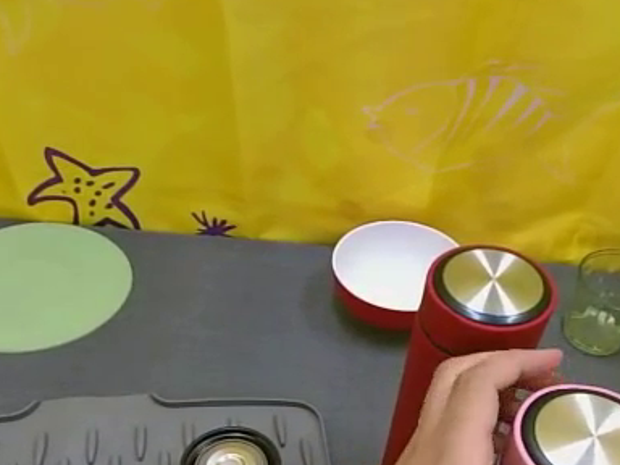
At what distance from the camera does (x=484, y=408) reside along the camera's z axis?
0.943 feet

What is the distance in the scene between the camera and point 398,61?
0.548m

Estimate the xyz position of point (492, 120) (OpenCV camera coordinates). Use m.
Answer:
(0.144, -0.098, 0.596)

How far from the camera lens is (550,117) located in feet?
1.980

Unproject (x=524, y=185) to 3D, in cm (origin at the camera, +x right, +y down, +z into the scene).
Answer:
(18.8, -4.6, 65.3)

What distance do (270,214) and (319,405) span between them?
208 mm

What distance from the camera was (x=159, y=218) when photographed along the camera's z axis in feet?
2.303

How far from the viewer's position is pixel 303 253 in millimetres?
695

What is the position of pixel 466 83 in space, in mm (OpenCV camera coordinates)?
(116, -122, 564)

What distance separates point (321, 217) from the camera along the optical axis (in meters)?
0.673

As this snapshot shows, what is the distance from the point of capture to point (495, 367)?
11.82 inches

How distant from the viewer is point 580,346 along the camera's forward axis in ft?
2.017

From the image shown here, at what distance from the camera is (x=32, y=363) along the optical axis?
0.577 m
